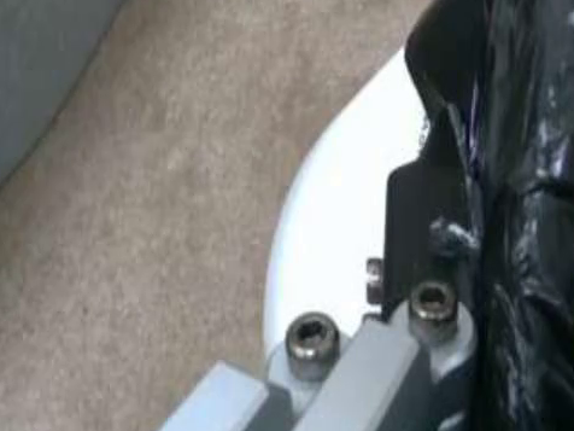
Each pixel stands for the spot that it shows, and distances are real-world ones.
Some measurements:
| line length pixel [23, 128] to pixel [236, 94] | 16 cm |
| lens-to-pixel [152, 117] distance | 50 cm |
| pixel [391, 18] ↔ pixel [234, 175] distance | 18 cm |
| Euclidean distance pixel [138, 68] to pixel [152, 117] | 4 cm |
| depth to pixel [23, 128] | 48 cm |
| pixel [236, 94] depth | 51 cm |
